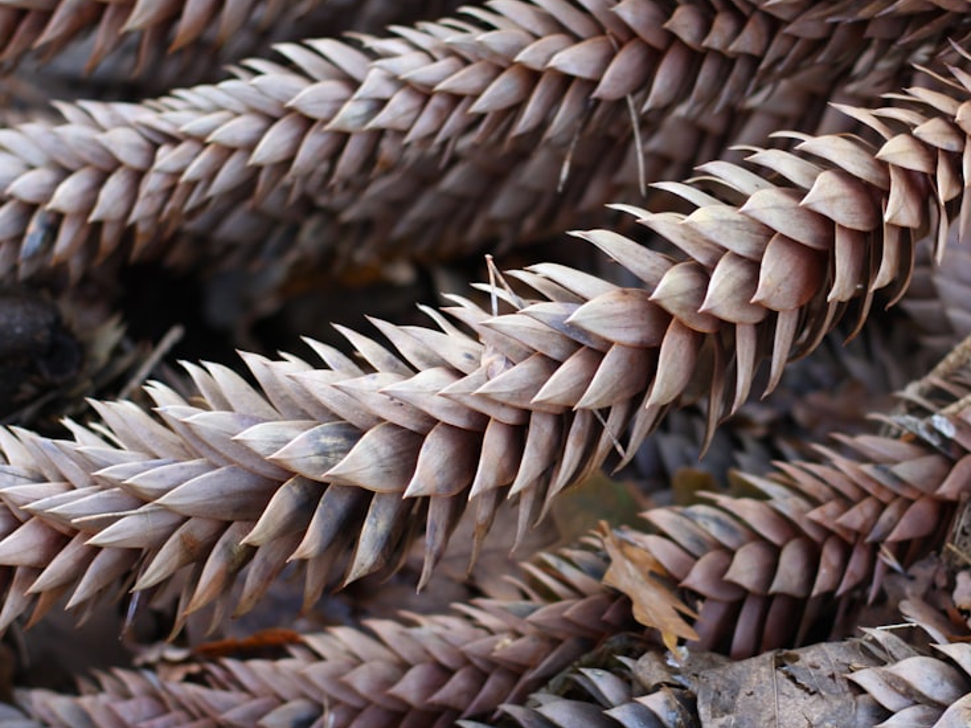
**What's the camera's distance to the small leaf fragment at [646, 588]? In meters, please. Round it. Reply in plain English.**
The small leaf fragment at [646, 588] is at a depth of 0.55 meters.

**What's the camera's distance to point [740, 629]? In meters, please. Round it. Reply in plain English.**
Point [740, 629] is at a depth of 0.55 meters.

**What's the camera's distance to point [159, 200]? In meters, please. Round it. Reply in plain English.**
Point [159, 200] is at a depth of 0.60 meters.

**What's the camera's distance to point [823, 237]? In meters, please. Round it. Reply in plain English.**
Point [823, 237] is at a depth of 0.51 meters.

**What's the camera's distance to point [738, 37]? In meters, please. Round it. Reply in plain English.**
Point [738, 37] is at a depth of 0.57 meters.

